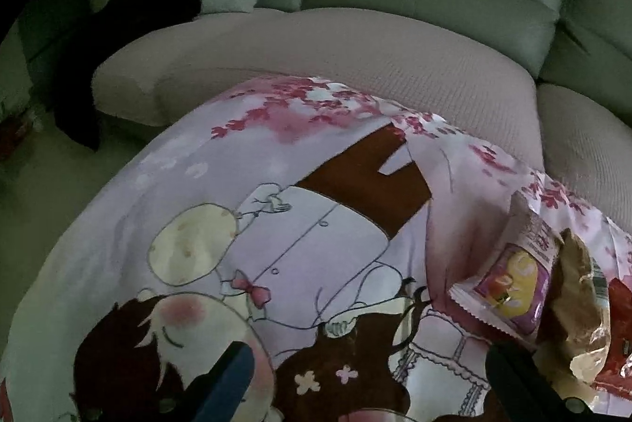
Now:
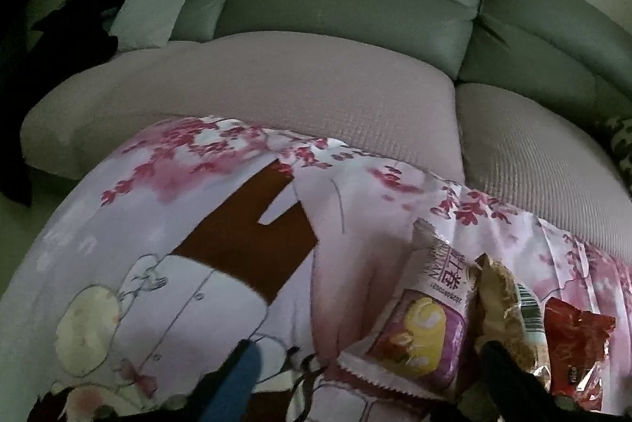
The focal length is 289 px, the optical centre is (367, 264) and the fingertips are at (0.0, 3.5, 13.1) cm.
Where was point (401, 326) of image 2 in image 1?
[504, 270]
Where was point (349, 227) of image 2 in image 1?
[456, 190]
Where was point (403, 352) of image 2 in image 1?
[504, 292]
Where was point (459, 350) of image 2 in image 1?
[543, 302]
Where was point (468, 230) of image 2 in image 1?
[550, 212]
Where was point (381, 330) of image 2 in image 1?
[488, 271]
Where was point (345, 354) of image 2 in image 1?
[455, 288]
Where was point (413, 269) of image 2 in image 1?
[513, 229]
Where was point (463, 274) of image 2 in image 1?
[551, 241]
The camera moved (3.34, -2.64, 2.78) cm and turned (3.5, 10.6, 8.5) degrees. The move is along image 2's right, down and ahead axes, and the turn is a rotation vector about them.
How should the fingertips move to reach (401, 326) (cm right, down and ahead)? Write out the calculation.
In image 1: (504, 270)
Lens distortion: small
With the camera's turn undone = (504, 270) rotated by (-3.5, -10.6, -8.5) degrees = (444, 271)
Parallax in y = 271 − 326 = -55 px
Pixels from centre = 271 − 264 = 7 px
Depth = (focal length × move down − pixels from centre × move ahead) ÷ parallax = (289 × (-2.64) − 7 × 2.78) ÷ (-55) = (-762.96 − 19.46) ÷ (-55) = -782.42 ÷ (-55) = 14.2 cm
Right of the camera = (x − centre x) × depth ÷ focal length = (401 − 367) × 14.2 ÷ 289 = 1.7 cm
Down from the camera = (y − centre y) × depth ÷ focal length = (326 − 264) × 14.2 ÷ 289 = 3.0 cm
From the fingertips = (right, down, depth) − fingertips = (1.7, 3.0, 14.2) − (0.0, 3.5, 13.1) = (1.7, -0.5, 1.1) cm
Between the fingers? maybe
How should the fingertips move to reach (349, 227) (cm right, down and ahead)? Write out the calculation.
In image 1: (456, 190)
Lens distortion: too large to triangulate
Depth ≈ 19.8 cm
Right of the camera = (x − centre x) × depth ÷ focal length = (349 − 367) × 19.8 ÷ 289 = -1.2 cm
Down from the camera = (y − centre y) × depth ÷ focal length = (227 − 264) × 19.8 ÷ 289 = -2.5 cm
From the fingertips = (right, down, depth) − fingertips = (-1.2, -2.5, 19.8) − (0.0, 3.5, 13.1) = (-1.2, -6.0, 6.7) cm
Between the fingers? no
